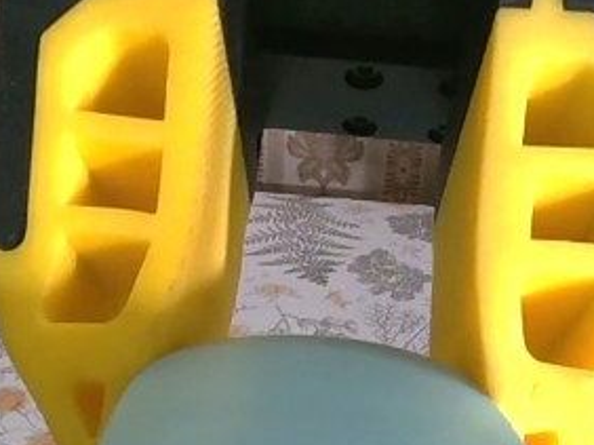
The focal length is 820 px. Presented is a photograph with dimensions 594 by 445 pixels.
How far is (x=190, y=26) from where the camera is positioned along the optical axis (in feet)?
0.316

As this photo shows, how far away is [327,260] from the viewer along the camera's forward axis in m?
0.585

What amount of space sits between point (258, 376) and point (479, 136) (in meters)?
0.038

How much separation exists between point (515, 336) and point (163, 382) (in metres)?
0.038

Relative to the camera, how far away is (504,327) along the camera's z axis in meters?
0.089

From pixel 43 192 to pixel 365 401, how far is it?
0.044m

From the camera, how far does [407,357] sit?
91 millimetres

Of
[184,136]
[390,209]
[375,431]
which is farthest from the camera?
[390,209]

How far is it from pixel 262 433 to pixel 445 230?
43 millimetres

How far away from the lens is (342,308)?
0.525 meters

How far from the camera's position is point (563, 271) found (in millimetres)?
90

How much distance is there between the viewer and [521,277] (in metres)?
0.090

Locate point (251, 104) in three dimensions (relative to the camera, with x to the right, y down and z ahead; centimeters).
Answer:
(-0.7, -1.9, 13.8)

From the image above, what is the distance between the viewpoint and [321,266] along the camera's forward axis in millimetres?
577

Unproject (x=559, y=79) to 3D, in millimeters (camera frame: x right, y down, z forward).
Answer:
(30, -16, 96)

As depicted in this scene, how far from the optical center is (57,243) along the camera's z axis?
3.70 inches

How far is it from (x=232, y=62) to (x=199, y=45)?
0.013 meters

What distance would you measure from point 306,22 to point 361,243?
48.3 cm

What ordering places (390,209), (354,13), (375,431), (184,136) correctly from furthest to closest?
(390,209) → (354,13) → (184,136) → (375,431)

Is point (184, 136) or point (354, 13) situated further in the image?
point (354, 13)

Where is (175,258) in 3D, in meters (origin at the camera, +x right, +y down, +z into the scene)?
(-0.014, 0.004, 0.093)

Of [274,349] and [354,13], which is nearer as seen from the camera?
[274,349]

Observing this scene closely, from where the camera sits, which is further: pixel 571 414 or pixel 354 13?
pixel 354 13
